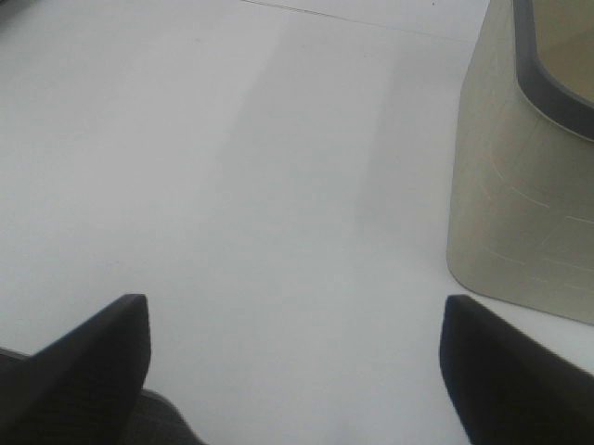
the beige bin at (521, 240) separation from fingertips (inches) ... 10
